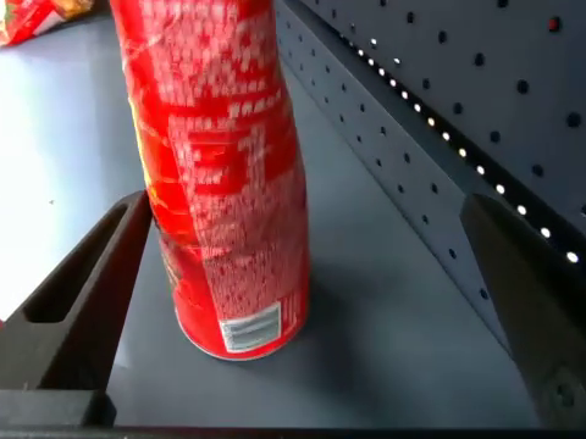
Operator: What's the depth of the spot at (514, 103) in this frame in inches?
Robot: 6.8in
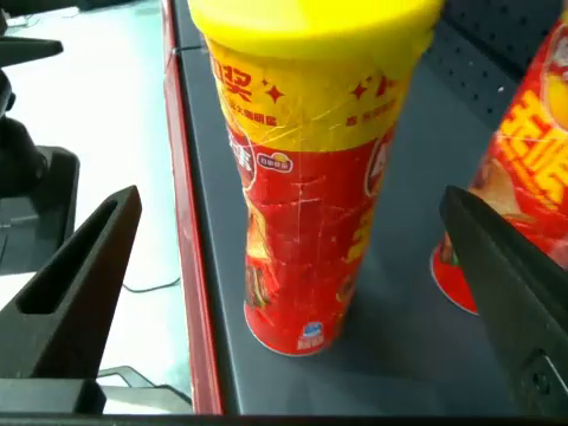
Operator: What's the depth of the spot at (53, 324) in this frame in inches?
Robot: 2.9in
